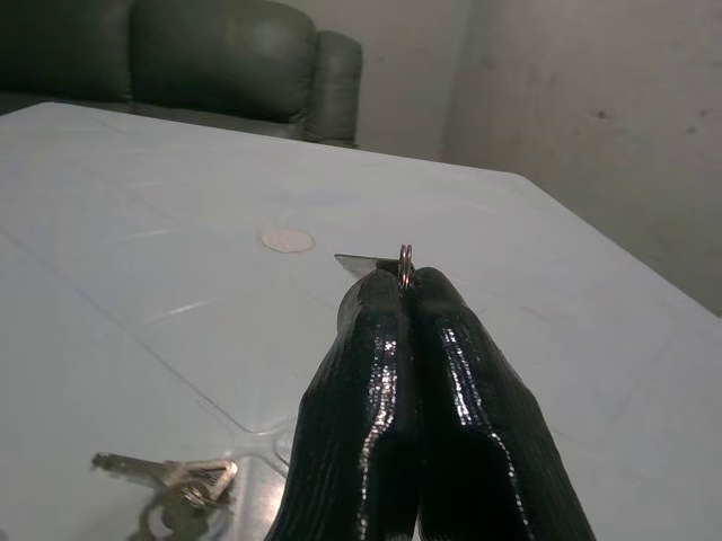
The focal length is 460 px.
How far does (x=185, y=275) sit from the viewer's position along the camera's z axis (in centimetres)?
31.9

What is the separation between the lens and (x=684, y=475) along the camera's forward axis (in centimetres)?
23.4

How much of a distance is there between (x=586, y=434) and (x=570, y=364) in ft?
0.218

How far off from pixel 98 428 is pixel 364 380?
182mm

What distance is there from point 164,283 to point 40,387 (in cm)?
10.6

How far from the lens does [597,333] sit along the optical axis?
1.158 feet

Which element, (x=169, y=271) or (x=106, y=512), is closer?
(x=106, y=512)

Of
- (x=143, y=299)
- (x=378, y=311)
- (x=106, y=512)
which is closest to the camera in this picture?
(x=378, y=311)

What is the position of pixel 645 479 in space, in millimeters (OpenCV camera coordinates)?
(142, 107, 227)

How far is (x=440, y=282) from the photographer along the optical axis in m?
0.090

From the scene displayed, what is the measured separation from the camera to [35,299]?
267mm

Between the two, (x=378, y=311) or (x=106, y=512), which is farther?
(x=106, y=512)

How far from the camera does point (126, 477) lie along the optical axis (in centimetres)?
17.6

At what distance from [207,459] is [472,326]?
0.522 ft

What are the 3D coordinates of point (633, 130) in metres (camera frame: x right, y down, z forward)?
(0.463, -0.229, 0.773)

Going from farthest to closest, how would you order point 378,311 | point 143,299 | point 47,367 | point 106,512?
point 143,299 → point 47,367 → point 106,512 → point 378,311

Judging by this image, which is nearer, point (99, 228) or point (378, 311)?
point (378, 311)

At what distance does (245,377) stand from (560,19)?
104.7cm

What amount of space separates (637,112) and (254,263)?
737 mm

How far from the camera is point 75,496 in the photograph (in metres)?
0.166

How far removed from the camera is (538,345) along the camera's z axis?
1.055ft

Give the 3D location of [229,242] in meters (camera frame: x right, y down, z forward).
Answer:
(-0.108, -0.018, 0.378)

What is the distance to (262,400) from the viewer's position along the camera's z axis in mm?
228
